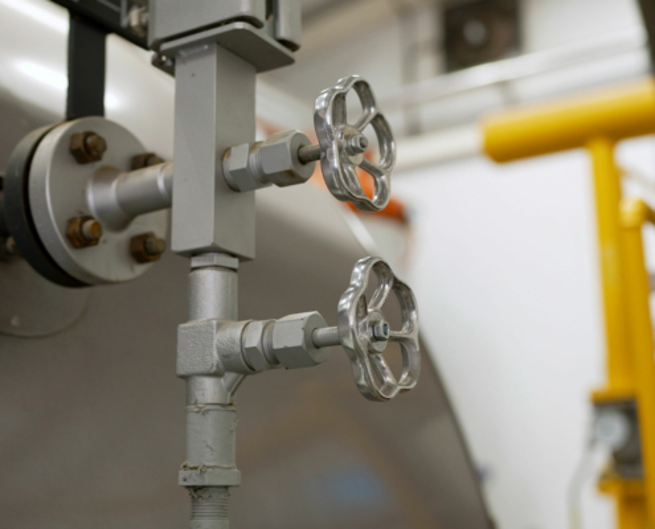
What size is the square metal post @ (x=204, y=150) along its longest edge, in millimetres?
approx. 135 mm
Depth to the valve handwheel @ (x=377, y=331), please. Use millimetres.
approx. 697 mm
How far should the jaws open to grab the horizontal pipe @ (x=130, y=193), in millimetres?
approx. 32 mm
